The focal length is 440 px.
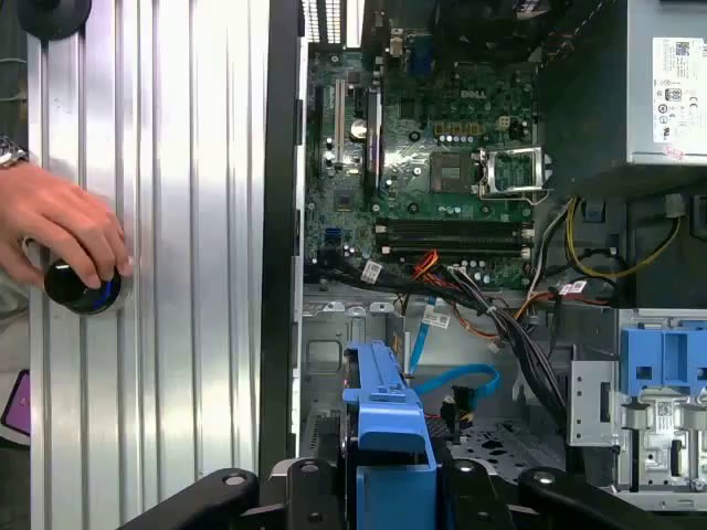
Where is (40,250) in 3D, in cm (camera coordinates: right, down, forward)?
(-31.4, -2.0, 43.8)

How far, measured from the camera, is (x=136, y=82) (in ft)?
1.529

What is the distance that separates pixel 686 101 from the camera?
12.53 inches

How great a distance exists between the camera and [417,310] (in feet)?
1.505

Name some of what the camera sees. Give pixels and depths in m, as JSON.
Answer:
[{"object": "blue carrier", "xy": [387, 425], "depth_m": 0.112}]

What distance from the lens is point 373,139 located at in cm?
38.3

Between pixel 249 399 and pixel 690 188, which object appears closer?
pixel 690 188

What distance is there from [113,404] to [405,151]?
16.04 inches

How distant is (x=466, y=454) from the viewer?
0.404 meters

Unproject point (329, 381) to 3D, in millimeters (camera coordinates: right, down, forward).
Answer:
(-22, 117, 461)

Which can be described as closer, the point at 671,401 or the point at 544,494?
the point at 544,494

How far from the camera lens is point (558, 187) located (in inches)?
16.37

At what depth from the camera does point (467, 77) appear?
456 millimetres

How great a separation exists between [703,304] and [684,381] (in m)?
0.113

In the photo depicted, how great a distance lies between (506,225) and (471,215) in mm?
37

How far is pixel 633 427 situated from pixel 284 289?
260 mm

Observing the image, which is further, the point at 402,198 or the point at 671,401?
the point at 402,198

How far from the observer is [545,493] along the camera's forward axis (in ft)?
0.336
